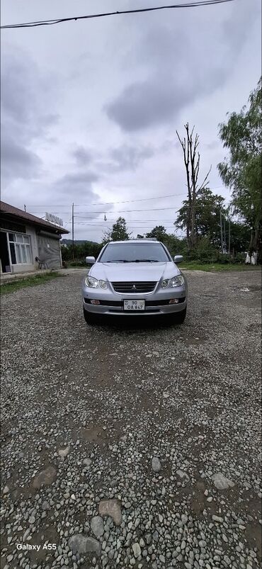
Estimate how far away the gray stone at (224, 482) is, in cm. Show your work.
Endpoints: (214, 474), (231, 488)
True size ≈ 12.0 cm
Size in the image = √((231 − 214)² + (488 − 474)²) = 22 px
Focal length ≈ 250 px
Depth = focal length × true size / size in the image = 250 × 12.0 / 22 = 136.4 cm
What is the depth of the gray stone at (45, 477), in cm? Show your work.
Endpoints: (33, 487), (56, 470)
True size ≈ 15.9 cm
Size in the image = √((56 − 33)² + (487 − 470)²) = 29 px
Depth = focal length × true size / size in the image = 250 × 15.9 / 29 = 137.1 cm
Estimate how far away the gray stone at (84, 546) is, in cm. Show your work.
Endpoints: (68, 544), (100, 545)
True size ≈ 14.1 cm
Size in the image = √((100 − 68)² + (545 − 544)²) = 32 px
Depth = focal length × true size / size in the image = 250 × 14.1 / 32 = 110.2 cm
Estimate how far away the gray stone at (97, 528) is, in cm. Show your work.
Endpoints: (95, 516), (98, 538)
True size ≈ 10.4 cm
Size in the image = √((98 − 95)² + (538 − 516)²) = 22 px
Depth = focal length × true size / size in the image = 250 × 10.4 / 22 = 118.2 cm
